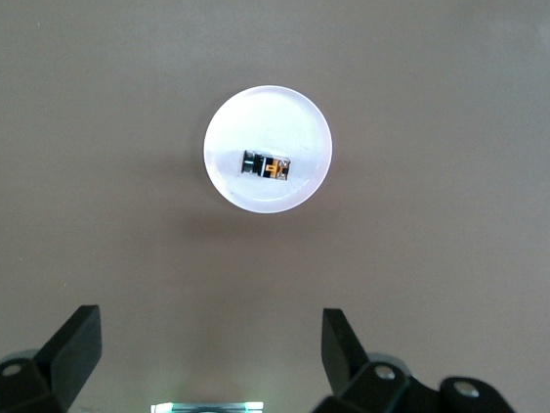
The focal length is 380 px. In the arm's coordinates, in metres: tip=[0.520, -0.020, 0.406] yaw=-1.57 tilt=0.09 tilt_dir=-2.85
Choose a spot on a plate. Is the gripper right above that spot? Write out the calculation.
Plate: pixel (273, 121)
Going straight down, the gripper lands at: (222, 164)
Offset right in the image ≈ 0.074 m
Offset up in the image ≈ 0.062 m
Image right, in the arm's axes = (cos(yaw), sin(yaw)) = (cos(-1.57), sin(-1.57)) = (0.001, -1.000)
Image up, in the arm's axes = (-sin(yaw), cos(yaw)) = (1.000, 0.001)
Move = offset right × image right + offset up × image up = 0.074 × (0.001, -1.000) + 0.062 × (1.000, 0.001) = (0.062, -0.074) m
Target = tip + move = (0.520, -0.020) + (0.062, -0.074) = (0.582, -0.094) m
Distance to move = √(0.062² + (-0.074)²) = 0.097 m
Lined up (within 0.02 m)? 0.097 ≥ 0.02, so no
